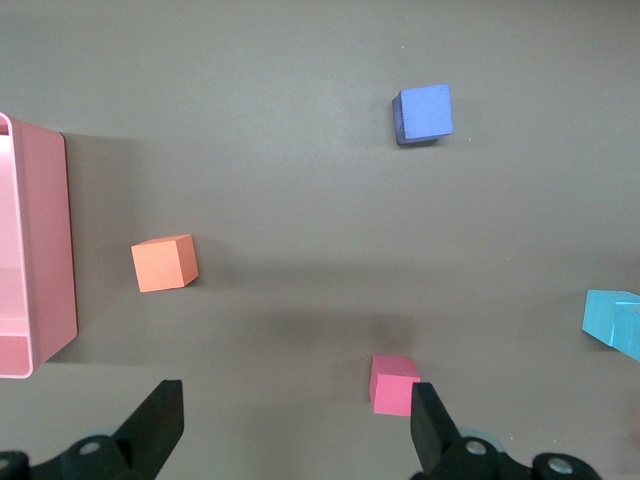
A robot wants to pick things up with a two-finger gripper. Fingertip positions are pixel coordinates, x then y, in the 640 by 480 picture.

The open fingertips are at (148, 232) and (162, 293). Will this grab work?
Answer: Yes

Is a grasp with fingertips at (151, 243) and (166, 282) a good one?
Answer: No

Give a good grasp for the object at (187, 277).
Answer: [[156, 233], [183, 289]]

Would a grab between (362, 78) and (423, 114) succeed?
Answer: No

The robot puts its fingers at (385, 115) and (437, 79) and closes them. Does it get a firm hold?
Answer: Yes

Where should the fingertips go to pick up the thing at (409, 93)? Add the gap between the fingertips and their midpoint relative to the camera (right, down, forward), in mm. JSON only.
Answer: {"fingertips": [[388, 103], [448, 137]], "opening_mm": 90, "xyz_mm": [123, -159, 498]}

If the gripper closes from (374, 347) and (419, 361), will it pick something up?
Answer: No

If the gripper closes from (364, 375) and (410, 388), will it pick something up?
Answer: Yes

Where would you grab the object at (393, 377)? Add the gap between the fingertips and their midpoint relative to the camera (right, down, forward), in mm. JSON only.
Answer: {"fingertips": [[362, 393], [410, 379]], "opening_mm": 71, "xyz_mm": [90, 204, 554]}

